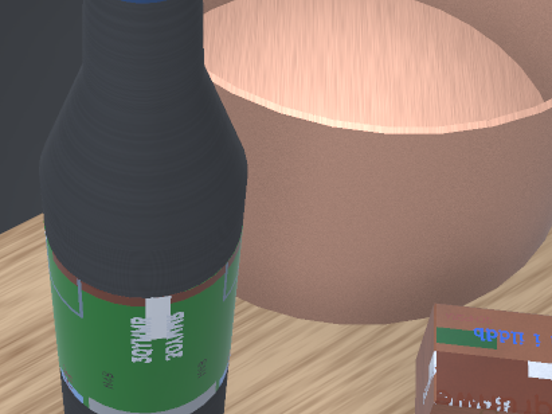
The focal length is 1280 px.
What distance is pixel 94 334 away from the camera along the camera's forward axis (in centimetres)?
38.8

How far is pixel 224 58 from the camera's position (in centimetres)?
58.7

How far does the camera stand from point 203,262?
14.37 inches

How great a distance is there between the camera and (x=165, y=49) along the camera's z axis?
0.314 m

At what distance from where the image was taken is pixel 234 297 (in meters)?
0.407

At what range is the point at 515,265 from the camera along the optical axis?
520mm

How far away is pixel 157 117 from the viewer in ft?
1.081

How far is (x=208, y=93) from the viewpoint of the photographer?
13.44 inches
